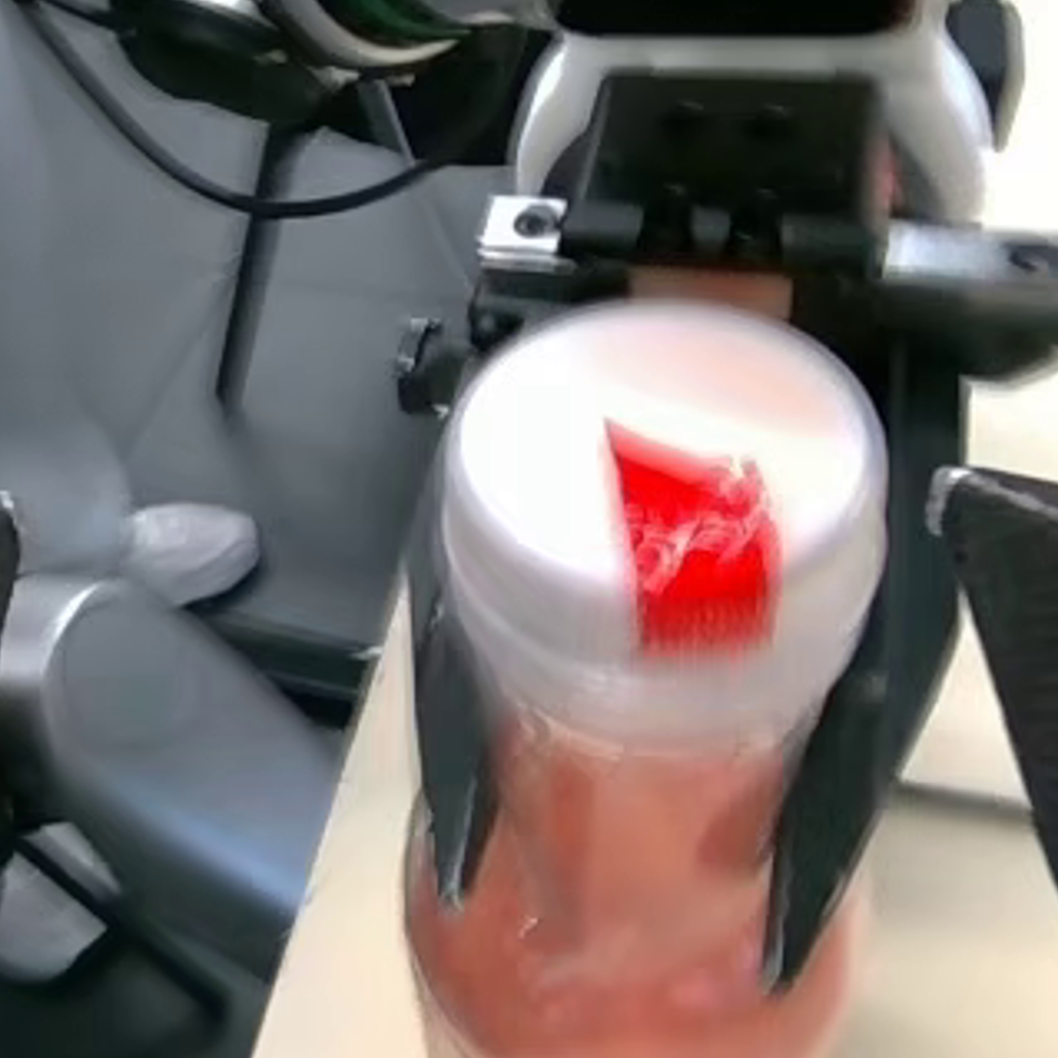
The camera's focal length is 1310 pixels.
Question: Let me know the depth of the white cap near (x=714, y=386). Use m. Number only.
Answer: 0.113

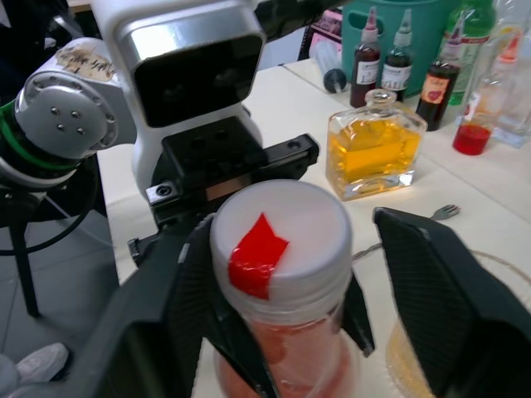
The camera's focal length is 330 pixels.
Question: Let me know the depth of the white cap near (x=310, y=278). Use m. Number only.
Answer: 0.080

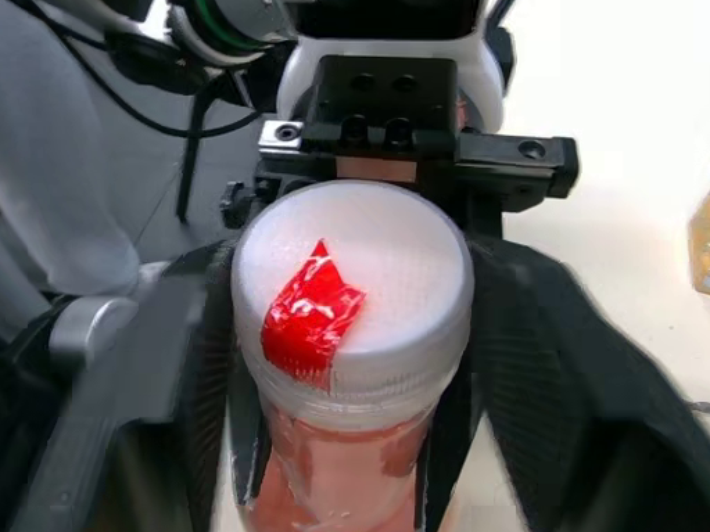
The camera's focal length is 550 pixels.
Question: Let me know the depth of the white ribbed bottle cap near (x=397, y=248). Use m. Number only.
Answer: 0.087

